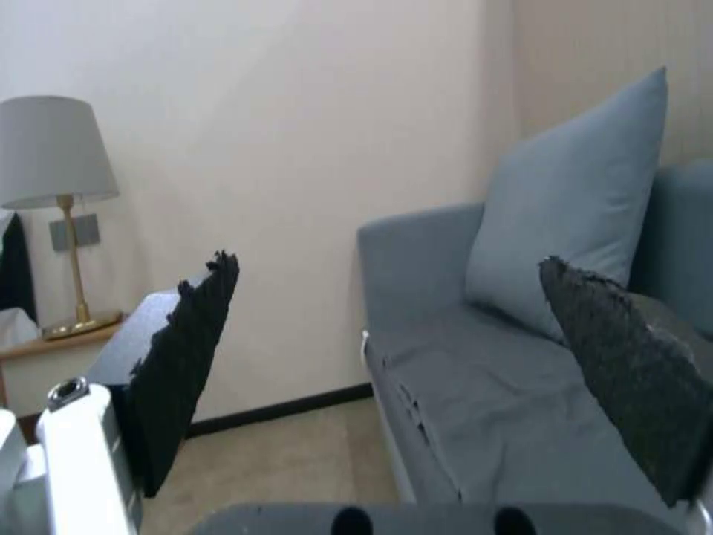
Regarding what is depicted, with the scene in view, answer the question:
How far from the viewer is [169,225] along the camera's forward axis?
59.06 inches

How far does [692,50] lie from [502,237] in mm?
544

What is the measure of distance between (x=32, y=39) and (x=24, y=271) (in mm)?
678

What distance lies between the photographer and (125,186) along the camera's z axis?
4.834 feet

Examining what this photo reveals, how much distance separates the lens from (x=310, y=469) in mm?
1217

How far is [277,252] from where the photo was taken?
5.084ft

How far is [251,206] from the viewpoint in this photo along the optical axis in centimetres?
152.7

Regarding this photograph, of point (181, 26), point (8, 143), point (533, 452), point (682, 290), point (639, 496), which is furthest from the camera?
point (181, 26)

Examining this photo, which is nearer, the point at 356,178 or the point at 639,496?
the point at 639,496

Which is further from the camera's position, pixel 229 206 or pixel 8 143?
pixel 229 206

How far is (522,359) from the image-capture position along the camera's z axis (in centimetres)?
81.7

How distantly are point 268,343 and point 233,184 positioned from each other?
529 millimetres

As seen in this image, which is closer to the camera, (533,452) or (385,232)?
(533,452)

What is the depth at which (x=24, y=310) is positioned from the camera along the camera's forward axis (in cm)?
141.0

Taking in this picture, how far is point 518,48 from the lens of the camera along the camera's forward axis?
1547 millimetres

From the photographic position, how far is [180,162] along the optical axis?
1486 mm

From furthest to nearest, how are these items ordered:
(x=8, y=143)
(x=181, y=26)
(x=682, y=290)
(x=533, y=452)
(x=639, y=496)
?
(x=181, y=26) > (x=8, y=143) > (x=682, y=290) > (x=533, y=452) > (x=639, y=496)

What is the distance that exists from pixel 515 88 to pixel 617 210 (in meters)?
0.949

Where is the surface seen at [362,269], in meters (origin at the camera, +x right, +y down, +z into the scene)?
(0.019, 0.000, 1.480)

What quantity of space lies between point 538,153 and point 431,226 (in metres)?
0.459

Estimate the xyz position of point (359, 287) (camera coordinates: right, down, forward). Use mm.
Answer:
(7, 59, 1594)

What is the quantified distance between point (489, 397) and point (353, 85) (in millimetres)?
1172

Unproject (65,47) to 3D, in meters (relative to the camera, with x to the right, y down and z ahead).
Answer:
(-1.146, -0.656, 1.409)
